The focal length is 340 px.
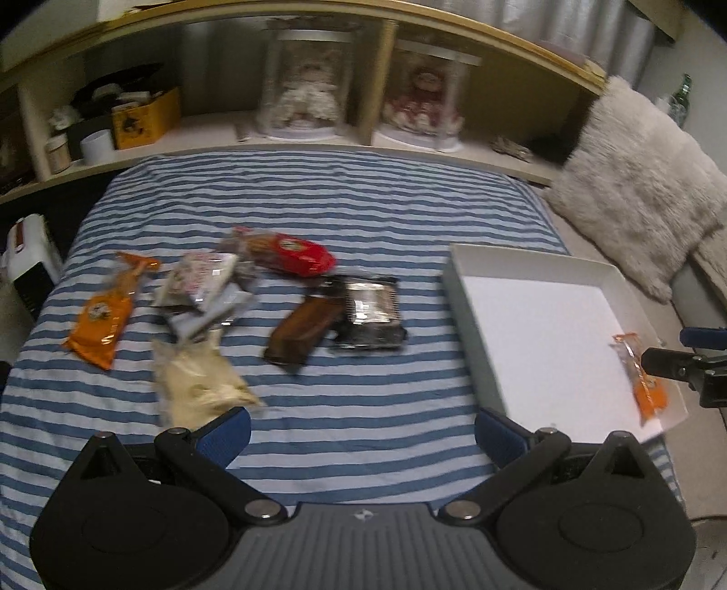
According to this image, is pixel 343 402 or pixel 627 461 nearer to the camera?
pixel 627 461

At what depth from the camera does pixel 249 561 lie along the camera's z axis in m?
0.045

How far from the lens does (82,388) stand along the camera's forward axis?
0.227m

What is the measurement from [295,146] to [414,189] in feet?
0.748

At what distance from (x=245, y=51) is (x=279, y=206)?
539mm

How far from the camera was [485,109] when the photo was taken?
0.721m

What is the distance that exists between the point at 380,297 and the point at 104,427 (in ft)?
0.947

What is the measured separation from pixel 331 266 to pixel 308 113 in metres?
0.360

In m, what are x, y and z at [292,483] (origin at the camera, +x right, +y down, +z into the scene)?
(-0.055, 0.119, 0.244)

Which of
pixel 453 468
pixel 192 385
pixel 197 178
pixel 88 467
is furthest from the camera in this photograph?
pixel 197 178

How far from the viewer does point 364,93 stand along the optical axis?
50.1 centimetres

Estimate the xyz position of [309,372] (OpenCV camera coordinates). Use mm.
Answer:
(-48, 37, 306)

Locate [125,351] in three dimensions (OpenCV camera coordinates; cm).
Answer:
(-22.6, 1.9, 26.7)

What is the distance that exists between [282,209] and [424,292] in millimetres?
216

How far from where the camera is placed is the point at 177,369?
0.240 meters

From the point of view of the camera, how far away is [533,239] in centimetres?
49.1

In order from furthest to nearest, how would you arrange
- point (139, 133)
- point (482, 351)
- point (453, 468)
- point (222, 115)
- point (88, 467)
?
point (222, 115), point (139, 133), point (482, 351), point (453, 468), point (88, 467)

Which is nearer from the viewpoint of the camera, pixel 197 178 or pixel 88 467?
pixel 88 467

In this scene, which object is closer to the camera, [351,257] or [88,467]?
[88,467]

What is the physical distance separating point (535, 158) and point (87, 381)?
98.5 cm

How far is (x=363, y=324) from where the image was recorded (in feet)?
1.039

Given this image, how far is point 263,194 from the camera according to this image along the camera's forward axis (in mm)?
434

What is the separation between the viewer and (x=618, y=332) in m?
0.420
